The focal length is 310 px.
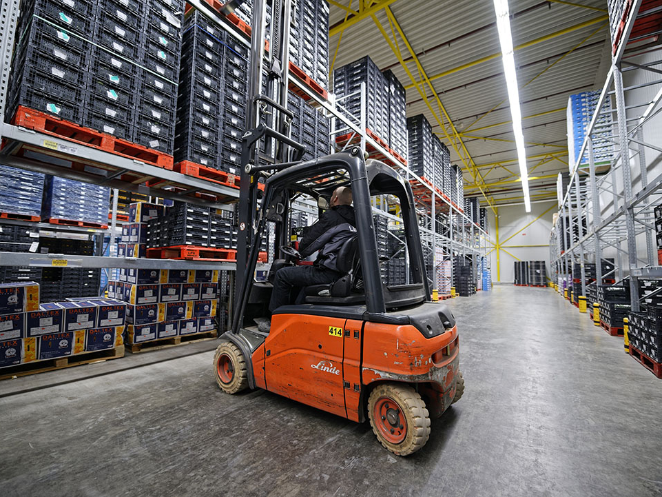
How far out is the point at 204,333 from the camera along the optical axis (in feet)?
17.6

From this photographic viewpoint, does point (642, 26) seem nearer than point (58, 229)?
Yes

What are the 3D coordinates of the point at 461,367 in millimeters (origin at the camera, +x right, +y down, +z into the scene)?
(1652, 1520, 4021)

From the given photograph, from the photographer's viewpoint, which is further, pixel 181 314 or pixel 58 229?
pixel 58 229

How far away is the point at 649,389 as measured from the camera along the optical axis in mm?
3424

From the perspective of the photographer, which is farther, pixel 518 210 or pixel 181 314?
pixel 518 210

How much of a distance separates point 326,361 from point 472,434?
121 cm

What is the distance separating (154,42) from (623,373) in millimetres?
7249

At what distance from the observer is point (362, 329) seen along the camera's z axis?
209 centimetres

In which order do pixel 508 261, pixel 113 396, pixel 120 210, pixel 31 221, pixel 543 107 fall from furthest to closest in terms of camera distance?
pixel 508 261 → pixel 543 107 → pixel 120 210 → pixel 31 221 → pixel 113 396

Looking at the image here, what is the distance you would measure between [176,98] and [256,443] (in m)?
4.25

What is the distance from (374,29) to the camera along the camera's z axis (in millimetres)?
10151

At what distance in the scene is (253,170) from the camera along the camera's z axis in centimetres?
297

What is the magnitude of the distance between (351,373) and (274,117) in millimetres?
3383

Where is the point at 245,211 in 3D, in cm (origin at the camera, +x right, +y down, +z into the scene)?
(-87, -37, 313)

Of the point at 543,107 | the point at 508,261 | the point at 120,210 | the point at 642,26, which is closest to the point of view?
the point at 642,26

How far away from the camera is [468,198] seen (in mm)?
24693

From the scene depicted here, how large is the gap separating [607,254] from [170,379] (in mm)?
19676

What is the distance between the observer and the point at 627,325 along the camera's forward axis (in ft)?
17.7

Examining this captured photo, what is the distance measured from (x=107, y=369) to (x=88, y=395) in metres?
0.76

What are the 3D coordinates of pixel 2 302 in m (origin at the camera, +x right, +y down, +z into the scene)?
(-3.48, 0.57, 3.20)

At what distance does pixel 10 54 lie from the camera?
98.2 inches

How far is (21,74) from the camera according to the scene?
293cm
